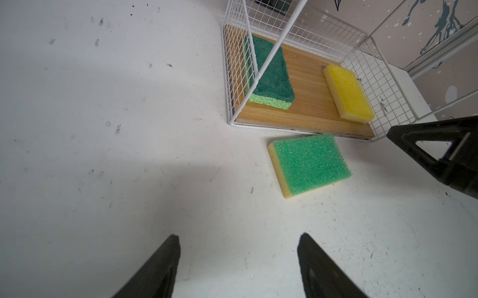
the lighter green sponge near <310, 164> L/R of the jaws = right
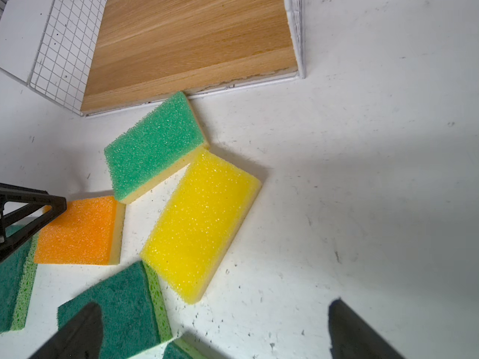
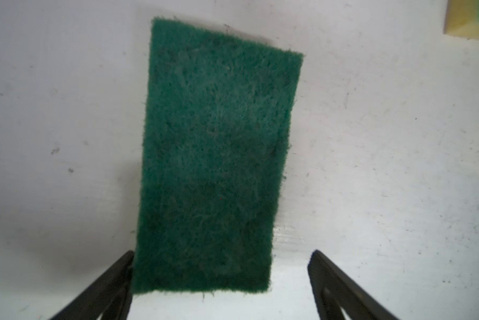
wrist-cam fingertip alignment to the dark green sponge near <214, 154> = left by 0.3 centimetres, then up by 5.1 centimetres
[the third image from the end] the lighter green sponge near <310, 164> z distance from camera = 22.8 centimetres
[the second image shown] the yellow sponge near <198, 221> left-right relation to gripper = left
